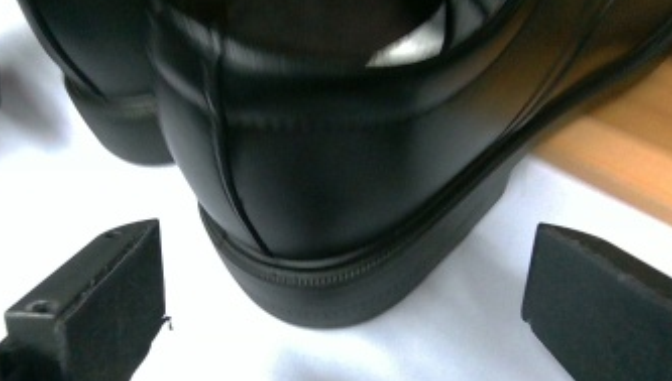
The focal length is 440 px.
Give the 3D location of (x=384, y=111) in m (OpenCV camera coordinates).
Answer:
(0.010, -0.017, 0.095)

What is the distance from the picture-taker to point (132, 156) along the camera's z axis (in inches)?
7.62

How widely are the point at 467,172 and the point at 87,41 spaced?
0.463 ft

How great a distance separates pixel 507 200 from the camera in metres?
0.166

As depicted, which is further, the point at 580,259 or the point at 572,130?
the point at 572,130

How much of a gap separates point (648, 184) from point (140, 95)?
0.190 meters

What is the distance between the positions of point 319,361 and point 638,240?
11.3 centimetres

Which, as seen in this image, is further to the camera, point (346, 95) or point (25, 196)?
point (25, 196)

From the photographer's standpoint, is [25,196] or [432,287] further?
[25,196]

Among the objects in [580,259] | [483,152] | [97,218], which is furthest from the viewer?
[97,218]

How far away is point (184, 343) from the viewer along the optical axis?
0.473 ft

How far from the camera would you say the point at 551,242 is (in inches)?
3.47

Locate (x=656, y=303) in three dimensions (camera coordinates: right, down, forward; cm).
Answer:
(4.7, 1.7, 6.7)

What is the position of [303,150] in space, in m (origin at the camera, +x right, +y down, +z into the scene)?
(-0.007, -0.009, 0.096)

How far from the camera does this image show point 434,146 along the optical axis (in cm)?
11.2

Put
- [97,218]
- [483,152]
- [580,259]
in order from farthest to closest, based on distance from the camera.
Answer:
[97,218], [483,152], [580,259]

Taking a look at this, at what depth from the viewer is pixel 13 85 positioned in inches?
9.80

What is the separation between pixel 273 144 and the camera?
3.75 inches

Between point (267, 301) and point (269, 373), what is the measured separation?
23mm

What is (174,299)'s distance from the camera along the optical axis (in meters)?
0.155

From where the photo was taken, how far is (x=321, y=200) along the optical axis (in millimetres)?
108

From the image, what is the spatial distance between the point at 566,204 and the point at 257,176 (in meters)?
0.118

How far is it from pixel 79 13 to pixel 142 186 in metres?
0.073
